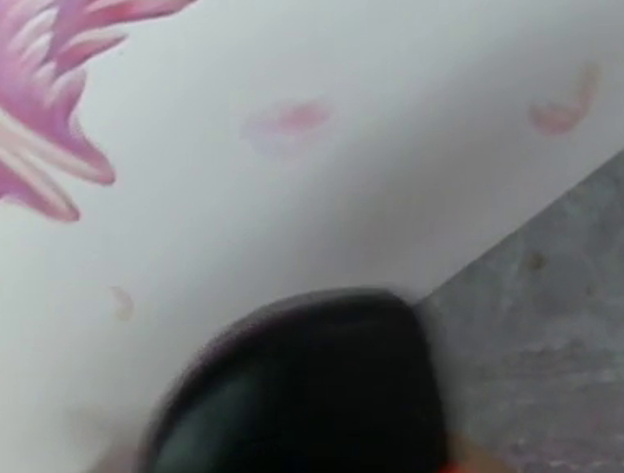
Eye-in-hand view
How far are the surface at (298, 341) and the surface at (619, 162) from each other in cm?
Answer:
51.3
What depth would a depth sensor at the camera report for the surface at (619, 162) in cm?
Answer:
51.0
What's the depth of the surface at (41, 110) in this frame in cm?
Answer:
42.1
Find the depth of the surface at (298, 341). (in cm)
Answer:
6.7
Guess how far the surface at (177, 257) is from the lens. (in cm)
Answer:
51.2
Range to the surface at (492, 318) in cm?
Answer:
52.0
